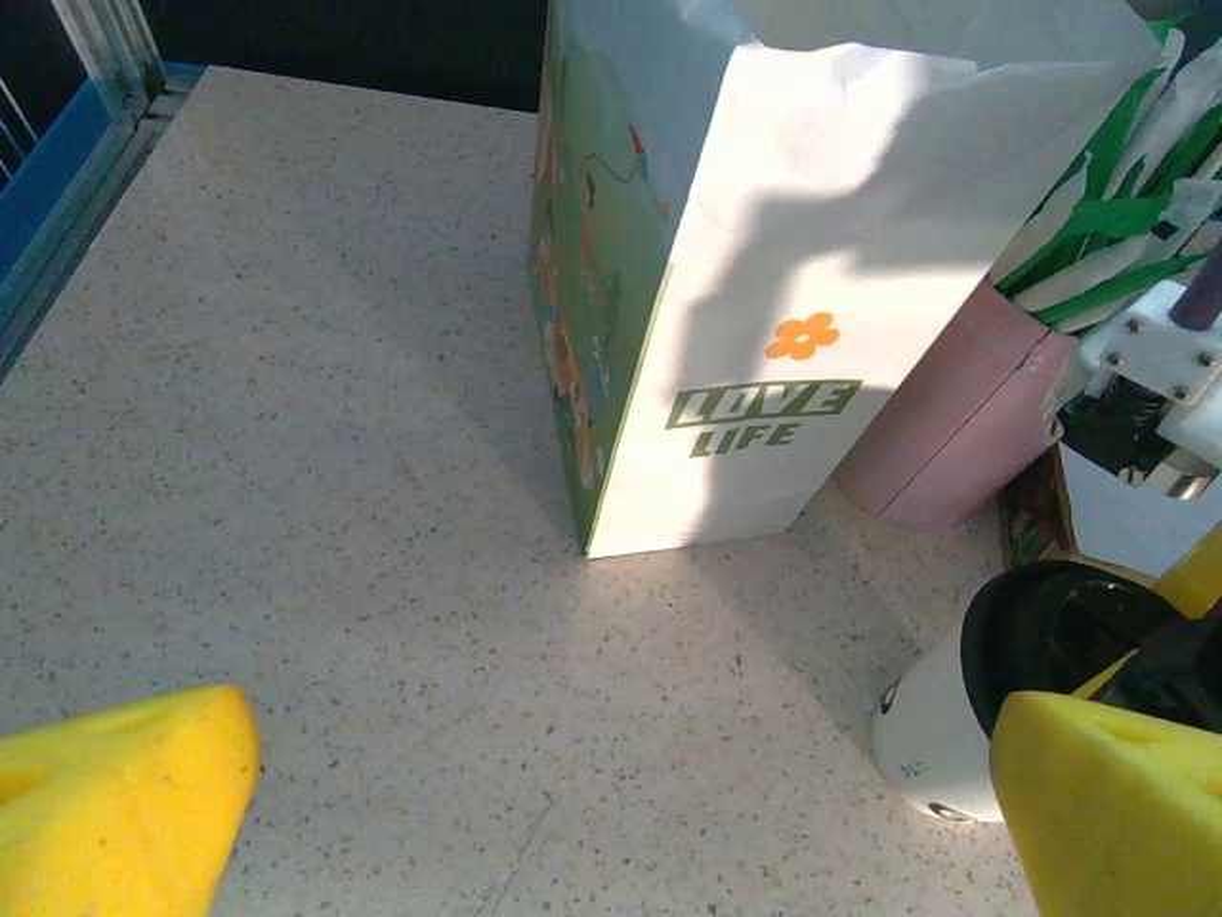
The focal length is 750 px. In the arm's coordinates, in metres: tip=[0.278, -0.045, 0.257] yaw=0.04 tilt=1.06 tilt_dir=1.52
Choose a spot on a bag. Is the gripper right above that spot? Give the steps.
Bag: at (783, 182)
Spot straight below the gripper: (529, 877)
Error right in the image ≈ 0.043 m
Error up in the image ≈ 0.137 m
Image right, in the arm's axes = (cos(yaw), sin(yaw)) = (cos(0.04), sin(0.04)) = (0.999, 0.040)
Image up, in the arm's axes = (-sin(yaw), cos(yaw)) = (-0.040, 0.999)
Move = error right · image right + error up · image up = 0.043 · (0.999, 0.040) + 0.137 · (-0.040, 0.999) = (0.037, 0.139) m
New position = tip + move = (0.278, -0.045) + (0.037, 0.139) = (0.315, 0.094) m
Length of the move = √(0.037² + 0.139²) = 0.144 m
Lined up (within 0.02 m)? 0.144 ≥ 0.02, so no
